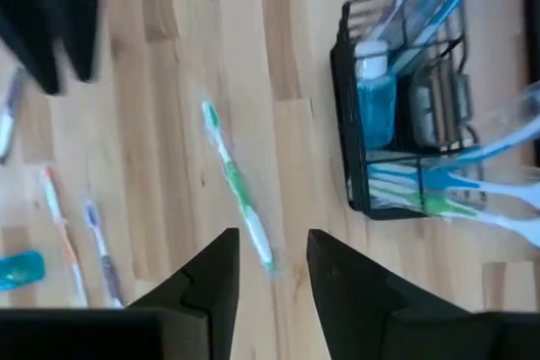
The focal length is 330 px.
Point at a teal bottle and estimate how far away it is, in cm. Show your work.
Pixel: (13, 271)
Opposite edges: (2, 258), (10, 288)
Span in the image = √((10 − 2)² + (288 − 258)²) = 31 px
True span ≈ 3.8 cm
Distance = focal length × true span ÷ span in the image = 330 × 3.8 ÷ 31 = 40.5 cm
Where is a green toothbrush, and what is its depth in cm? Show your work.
Pixel: (212, 119)
Opposite edges: (203, 101), (272, 270)
Span in the image = √((272 − 203)² + (270 − 101)²) = 183 px
True span ≈ 18.9 cm
Distance = focal length × true span ÷ span in the image = 330 × 18.9 ÷ 183 = 34.1 cm
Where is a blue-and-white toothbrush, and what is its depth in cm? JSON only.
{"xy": [93, 221], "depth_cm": 38.5}
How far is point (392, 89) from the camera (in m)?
0.277
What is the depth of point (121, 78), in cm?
37.2
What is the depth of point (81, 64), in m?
0.154
